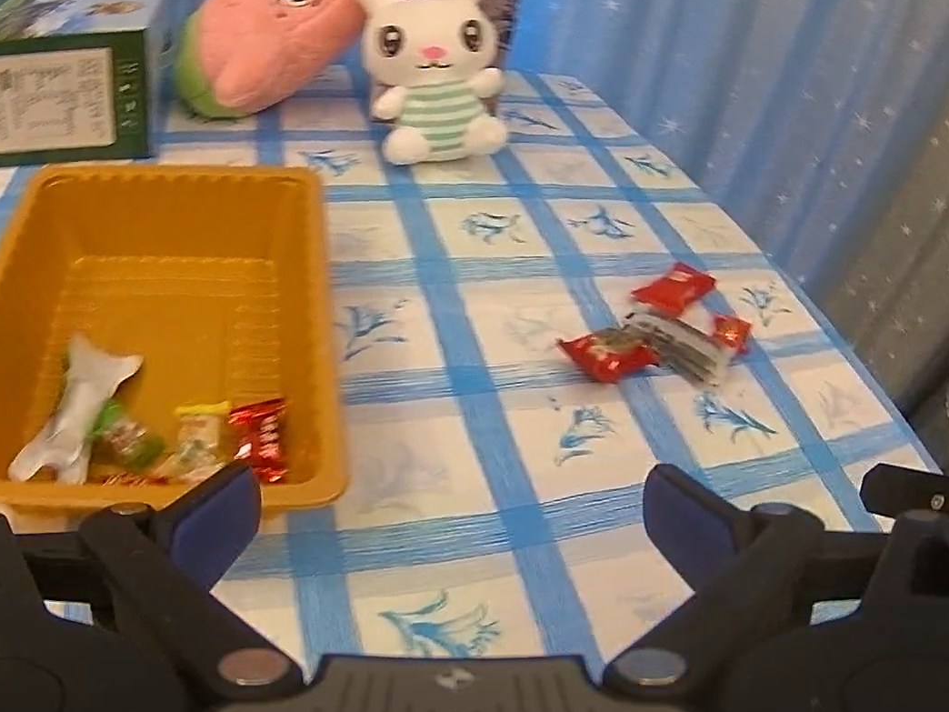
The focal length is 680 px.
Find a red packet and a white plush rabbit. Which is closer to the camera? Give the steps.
Red packet: pixel (680, 288), depth ≈ 52.4 cm
White plush rabbit: pixel (433, 46), depth ≈ 57.7 cm
Comparison: 52.4 < 57.7
Answer: red packet
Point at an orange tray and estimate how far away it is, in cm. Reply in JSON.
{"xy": [200, 272], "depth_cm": 46.9}
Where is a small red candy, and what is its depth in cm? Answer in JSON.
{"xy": [261, 445], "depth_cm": 35.1}
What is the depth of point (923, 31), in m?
0.845
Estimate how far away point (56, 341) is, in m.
0.394
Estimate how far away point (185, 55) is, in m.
0.614
